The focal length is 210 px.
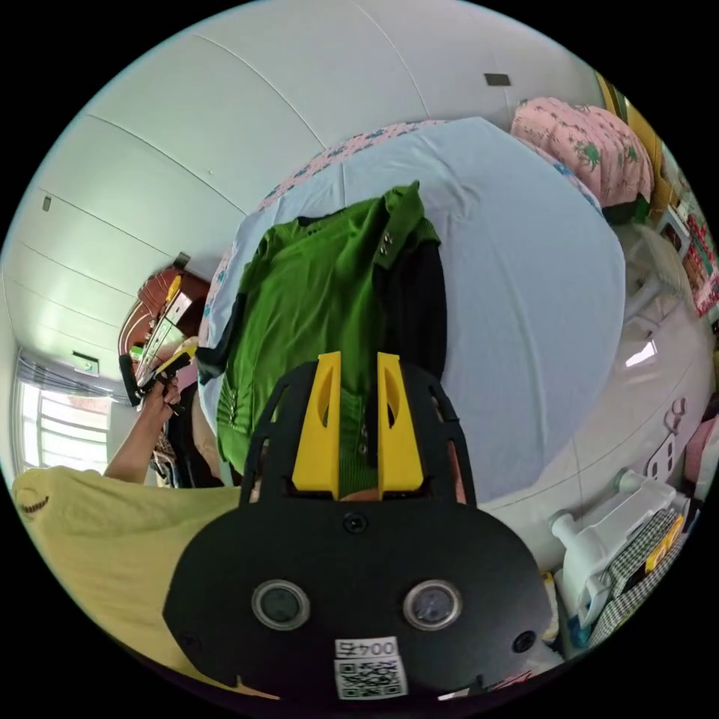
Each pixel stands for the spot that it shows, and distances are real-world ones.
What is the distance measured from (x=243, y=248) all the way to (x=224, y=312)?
289mm

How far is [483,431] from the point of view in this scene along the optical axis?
229mm

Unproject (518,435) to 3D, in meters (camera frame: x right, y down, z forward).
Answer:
(0.200, 0.092, 0.206)

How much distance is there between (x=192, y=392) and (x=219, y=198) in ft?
4.070

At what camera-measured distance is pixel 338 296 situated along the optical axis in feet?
1.221

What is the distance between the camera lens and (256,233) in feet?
2.148

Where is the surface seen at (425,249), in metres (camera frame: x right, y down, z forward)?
(0.108, -0.182, 0.298)

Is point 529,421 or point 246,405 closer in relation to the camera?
point 529,421

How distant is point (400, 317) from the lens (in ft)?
0.957

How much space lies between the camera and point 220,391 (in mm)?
487

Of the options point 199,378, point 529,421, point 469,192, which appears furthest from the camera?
point 199,378

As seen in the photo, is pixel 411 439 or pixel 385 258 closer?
pixel 411 439

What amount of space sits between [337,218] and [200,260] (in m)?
1.242

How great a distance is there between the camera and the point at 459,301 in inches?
10.96

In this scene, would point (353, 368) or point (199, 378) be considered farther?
point (199, 378)

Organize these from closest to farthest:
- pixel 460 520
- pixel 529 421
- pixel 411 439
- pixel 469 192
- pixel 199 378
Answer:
pixel 460 520 → pixel 411 439 → pixel 529 421 → pixel 469 192 → pixel 199 378

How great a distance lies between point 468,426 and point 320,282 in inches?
14.51

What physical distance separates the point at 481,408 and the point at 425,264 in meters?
0.226

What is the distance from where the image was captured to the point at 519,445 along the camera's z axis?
0.666 ft

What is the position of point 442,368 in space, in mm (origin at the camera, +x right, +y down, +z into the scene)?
(112, 9, 267)

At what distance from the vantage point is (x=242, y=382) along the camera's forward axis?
1.491 ft

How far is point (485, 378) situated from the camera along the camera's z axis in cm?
24.2

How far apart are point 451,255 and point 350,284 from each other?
18.5cm
